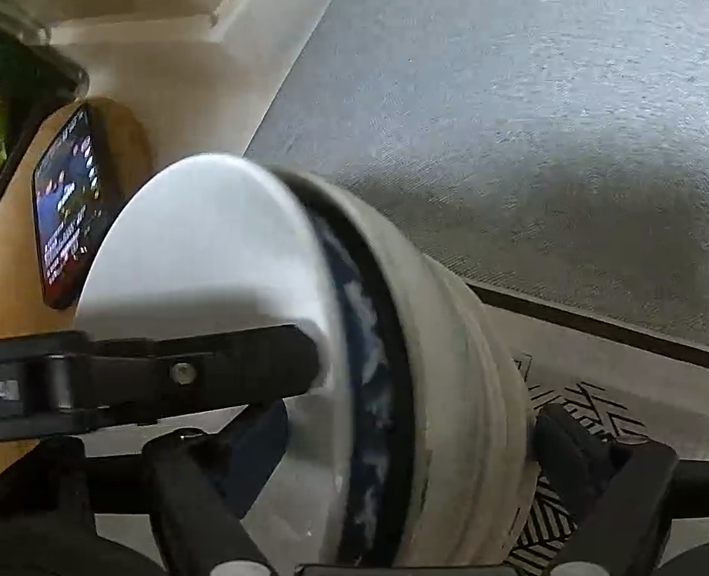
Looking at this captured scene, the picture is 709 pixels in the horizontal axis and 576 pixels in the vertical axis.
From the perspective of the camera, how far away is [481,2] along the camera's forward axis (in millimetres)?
252

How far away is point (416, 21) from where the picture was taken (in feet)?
0.89

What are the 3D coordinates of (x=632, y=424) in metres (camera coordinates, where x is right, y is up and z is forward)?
(0.079, -0.040, 0.149)

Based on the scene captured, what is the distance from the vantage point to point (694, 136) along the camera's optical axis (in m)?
0.17

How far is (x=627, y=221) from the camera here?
6.82 inches

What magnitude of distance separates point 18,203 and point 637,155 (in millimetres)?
484

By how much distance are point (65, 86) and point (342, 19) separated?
0.34 meters

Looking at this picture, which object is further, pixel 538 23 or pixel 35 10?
pixel 35 10

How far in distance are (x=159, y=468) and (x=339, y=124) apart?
21.6 centimetres

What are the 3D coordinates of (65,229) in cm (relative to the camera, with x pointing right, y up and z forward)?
(-19.1, 3.7, 34.3)

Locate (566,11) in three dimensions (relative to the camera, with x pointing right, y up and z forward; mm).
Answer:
(92, 124, 222)

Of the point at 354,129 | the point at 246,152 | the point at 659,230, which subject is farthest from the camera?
the point at 246,152

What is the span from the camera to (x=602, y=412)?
0.508 ft

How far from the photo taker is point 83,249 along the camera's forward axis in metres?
0.32

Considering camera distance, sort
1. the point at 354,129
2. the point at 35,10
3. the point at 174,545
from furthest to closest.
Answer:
the point at 35,10 > the point at 354,129 > the point at 174,545

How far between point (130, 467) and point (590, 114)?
19.1 cm

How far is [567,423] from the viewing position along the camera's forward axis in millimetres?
111

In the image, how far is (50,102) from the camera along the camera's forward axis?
0.49 m

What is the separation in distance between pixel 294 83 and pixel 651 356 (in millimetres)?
235

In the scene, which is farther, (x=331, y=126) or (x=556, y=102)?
(x=331, y=126)

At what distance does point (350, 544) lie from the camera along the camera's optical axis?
9.7 cm

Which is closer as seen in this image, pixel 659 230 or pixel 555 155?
pixel 659 230

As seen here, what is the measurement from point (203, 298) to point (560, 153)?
0.14 m
